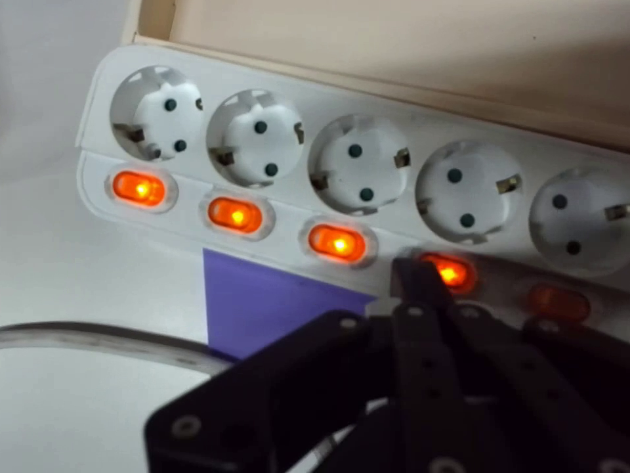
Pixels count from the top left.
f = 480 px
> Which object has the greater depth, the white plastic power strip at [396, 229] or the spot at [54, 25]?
It's the spot at [54, 25].
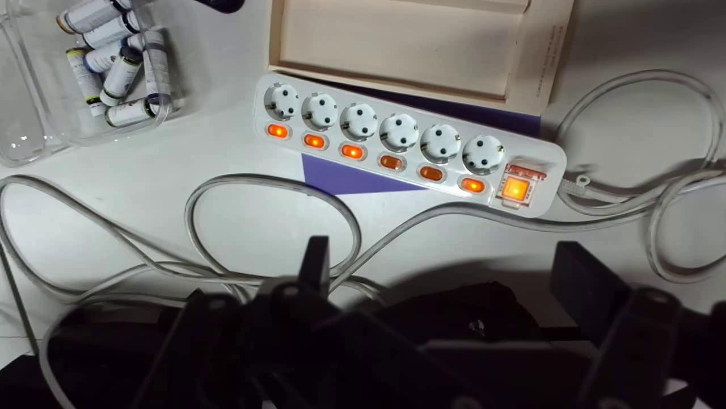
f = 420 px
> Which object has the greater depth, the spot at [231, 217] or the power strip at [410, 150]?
It's the spot at [231, 217].
